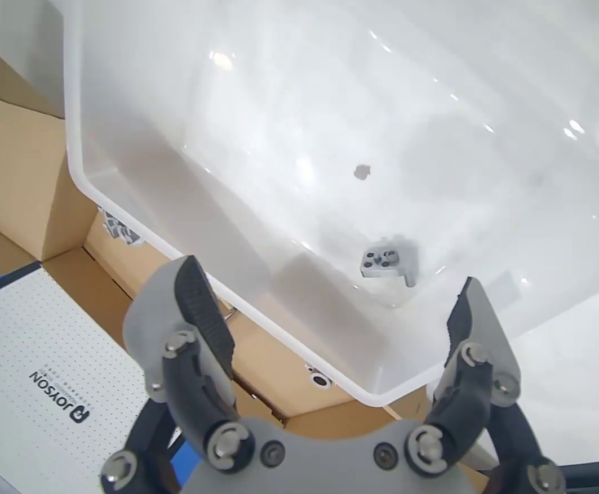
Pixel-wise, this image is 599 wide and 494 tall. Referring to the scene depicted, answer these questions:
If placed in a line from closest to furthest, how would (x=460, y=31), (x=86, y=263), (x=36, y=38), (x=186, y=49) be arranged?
(x=460, y=31) < (x=186, y=49) < (x=36, y=38) < (x=86, y=263)

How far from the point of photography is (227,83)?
0.22 m

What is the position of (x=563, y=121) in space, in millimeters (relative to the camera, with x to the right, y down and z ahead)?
(155, -75, 147)

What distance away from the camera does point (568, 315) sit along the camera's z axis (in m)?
0.19

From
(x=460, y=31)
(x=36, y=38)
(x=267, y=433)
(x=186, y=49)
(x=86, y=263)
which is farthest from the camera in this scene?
(x=86, y=263)

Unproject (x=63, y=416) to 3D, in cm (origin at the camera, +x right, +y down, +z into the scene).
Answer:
(-98.1, 69.5, 103.4)

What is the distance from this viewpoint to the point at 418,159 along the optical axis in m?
0.19

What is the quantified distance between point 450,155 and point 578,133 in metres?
0.07

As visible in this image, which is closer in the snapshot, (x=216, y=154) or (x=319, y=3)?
(x=319, y=3)

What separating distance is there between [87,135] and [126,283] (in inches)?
11.37

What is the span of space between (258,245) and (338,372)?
0.396ft

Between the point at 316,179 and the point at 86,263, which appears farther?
the point at 86,263

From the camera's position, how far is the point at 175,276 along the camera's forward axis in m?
0.10

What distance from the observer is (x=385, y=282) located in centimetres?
24.2

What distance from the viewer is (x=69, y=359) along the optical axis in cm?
96.9

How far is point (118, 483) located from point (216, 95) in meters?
0.25

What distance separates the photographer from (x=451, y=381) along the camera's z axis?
0.08m

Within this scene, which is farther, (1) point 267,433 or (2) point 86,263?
(2) point 86,263

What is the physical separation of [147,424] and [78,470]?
1.64 m

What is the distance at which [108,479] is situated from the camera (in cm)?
6.0

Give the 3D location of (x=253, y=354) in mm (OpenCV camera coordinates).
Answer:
(-67, 157, 386)

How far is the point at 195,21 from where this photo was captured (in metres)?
0.21

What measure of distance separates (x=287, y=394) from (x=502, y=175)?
377 mm
